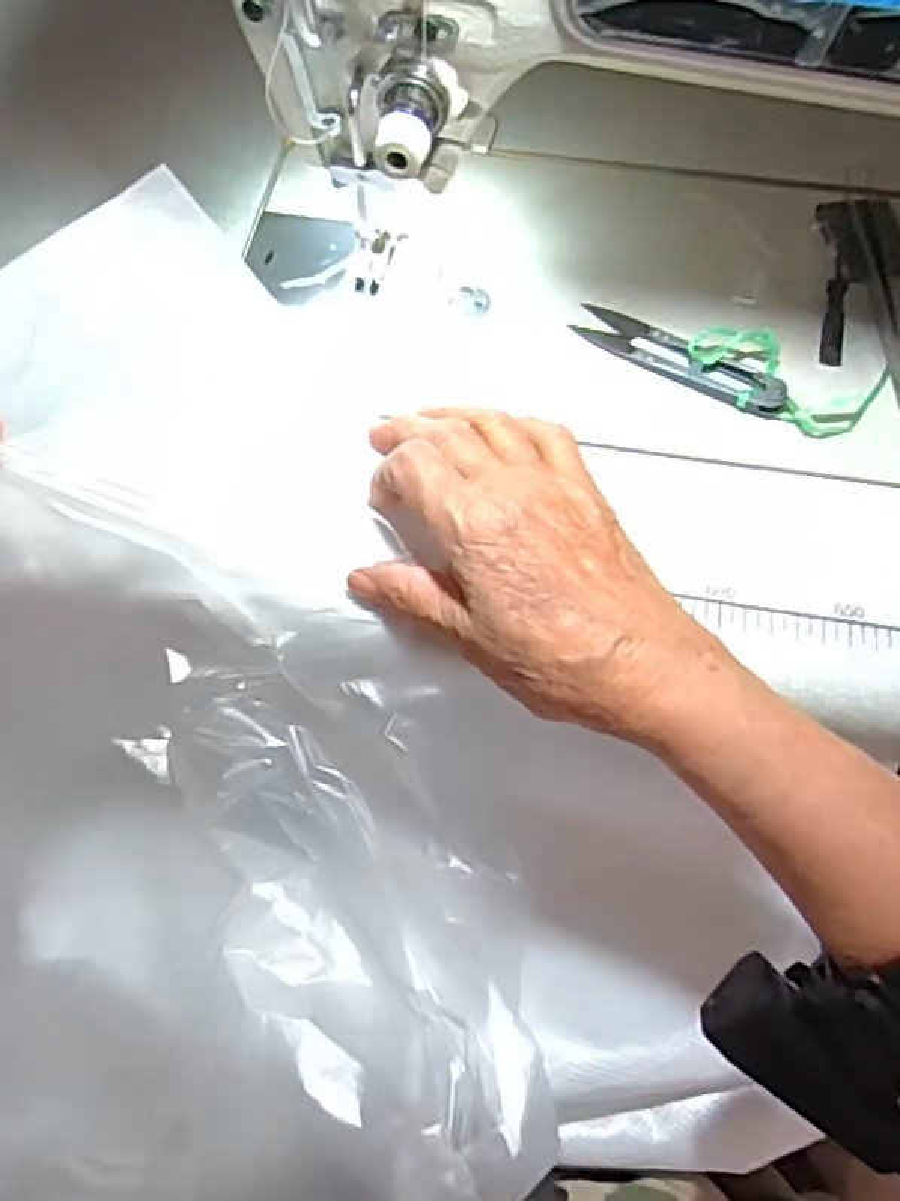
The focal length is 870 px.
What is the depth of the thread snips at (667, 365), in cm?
39.3
